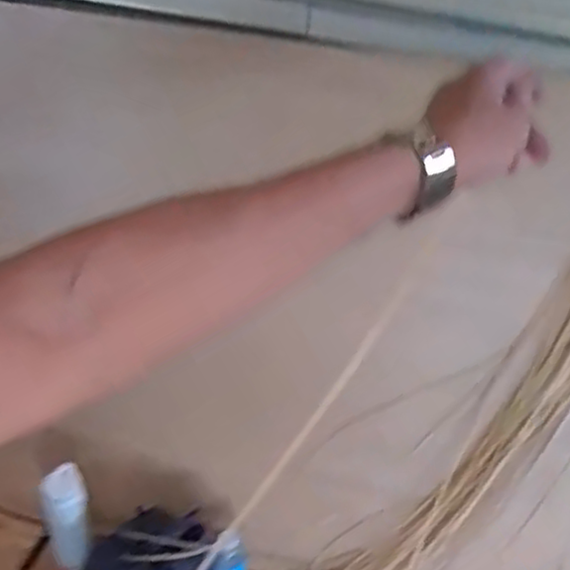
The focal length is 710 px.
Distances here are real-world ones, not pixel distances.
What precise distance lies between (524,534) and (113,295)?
92.3 centimetres

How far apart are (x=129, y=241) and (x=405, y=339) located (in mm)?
759

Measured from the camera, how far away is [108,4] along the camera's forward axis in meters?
1.207

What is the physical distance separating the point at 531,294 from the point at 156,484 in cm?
70.0

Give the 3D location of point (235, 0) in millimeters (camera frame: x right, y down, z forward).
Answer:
(-78, -449, 1143)

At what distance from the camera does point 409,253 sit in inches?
40.65

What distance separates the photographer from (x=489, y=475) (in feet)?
3.431

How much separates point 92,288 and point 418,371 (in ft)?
2.630

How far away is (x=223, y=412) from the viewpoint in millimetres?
1212

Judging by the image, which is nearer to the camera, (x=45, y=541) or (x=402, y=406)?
(x=402, y=406)

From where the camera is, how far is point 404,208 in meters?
0.450

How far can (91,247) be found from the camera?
1.106 ft

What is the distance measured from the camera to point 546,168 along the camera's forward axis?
0.955 metres

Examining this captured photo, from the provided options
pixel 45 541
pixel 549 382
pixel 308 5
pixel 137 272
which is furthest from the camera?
pixel 45 541

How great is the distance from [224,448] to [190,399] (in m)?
0.105

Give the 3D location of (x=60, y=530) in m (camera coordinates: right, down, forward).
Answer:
(-0.374, 0.411, 1.170)

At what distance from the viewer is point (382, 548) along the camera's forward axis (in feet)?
3.693

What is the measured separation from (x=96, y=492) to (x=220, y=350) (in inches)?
13.04

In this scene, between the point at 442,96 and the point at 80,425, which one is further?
the point at 80,425

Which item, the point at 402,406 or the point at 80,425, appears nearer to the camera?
the point at 402,406

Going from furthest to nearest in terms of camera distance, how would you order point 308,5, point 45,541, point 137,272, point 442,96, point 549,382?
point 45,541 → point 308,5 → point 549,382 → point 442,96 → point 137,272

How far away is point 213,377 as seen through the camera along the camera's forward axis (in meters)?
1.199

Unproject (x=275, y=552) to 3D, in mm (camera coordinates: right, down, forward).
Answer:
(-16, 439, 1145)
